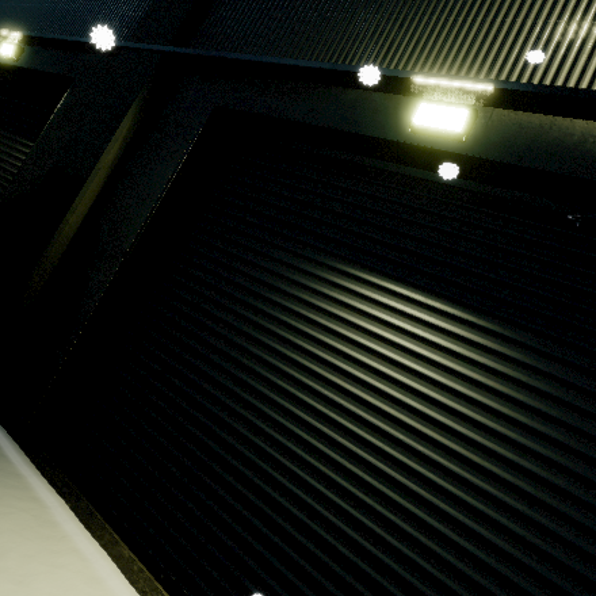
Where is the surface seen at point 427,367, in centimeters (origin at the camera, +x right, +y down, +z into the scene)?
(101, 54, 375)

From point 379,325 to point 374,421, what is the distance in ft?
2.61

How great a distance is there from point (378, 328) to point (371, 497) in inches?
52.1

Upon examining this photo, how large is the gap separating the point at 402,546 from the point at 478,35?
434cm

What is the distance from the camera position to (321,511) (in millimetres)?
3740

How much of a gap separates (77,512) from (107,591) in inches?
43.8

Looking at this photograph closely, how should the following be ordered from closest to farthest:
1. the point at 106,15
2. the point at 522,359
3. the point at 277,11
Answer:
the point at 522,359 → the point at 277,11 → the point at 106,15

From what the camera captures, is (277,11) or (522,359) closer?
(522,359)

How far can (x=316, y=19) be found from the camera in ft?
15.6

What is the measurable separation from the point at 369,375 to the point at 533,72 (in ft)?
9.52

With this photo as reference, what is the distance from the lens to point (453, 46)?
4060 mm

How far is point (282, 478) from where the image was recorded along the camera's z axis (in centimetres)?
391

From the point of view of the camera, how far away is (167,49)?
5.18 meters

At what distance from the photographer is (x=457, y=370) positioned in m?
3.68

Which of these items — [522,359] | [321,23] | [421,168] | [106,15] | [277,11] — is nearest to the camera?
[522,359]

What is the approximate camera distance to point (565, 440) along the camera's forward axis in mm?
3352

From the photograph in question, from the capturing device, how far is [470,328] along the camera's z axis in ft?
12.2

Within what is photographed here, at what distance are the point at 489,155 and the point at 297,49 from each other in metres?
2.52

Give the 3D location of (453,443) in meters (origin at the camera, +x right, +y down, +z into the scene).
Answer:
(1.13, 1.06, 3.56)

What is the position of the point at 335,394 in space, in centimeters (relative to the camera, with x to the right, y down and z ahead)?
(29, 82, 394)

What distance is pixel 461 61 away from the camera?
399 centimetres

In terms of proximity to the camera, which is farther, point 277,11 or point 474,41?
point 277,11

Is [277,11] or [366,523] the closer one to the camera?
[366,523]
